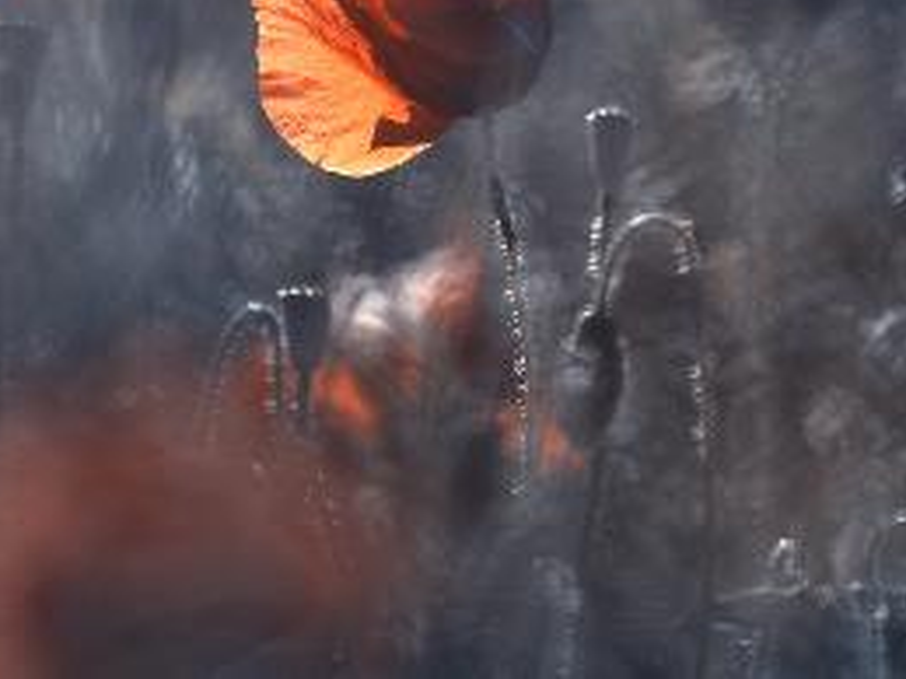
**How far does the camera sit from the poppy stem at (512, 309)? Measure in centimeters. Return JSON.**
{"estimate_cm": 50}

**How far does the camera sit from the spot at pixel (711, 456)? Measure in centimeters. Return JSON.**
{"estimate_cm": 49}

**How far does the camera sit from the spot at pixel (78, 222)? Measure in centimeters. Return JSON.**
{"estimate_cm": 51}

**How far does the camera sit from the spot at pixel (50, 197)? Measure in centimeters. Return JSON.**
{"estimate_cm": 51}

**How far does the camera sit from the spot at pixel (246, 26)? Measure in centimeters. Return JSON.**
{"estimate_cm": 51}

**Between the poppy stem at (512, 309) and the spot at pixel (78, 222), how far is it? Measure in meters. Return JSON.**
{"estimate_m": 0.09}

